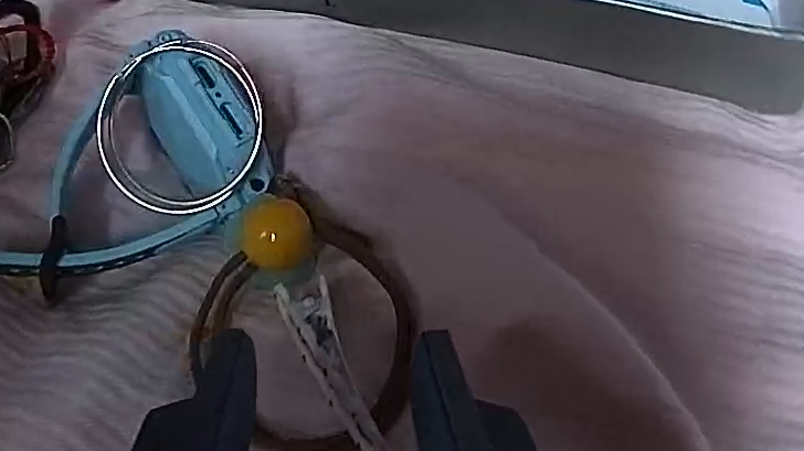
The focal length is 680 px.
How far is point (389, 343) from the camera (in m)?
0.150
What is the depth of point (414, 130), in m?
0.188
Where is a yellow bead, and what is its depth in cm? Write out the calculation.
Position in the image: (277, 228)
Opposite edges: (277, 196), (277, 271)
Size in the image = 271 - 196 = 75 px
Real size ≈ 1.8 cm
Distance from the camera = focal length · real size / size in the image = 680 · 1.8 / 75 = 16.3 cm
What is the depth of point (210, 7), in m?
0.232
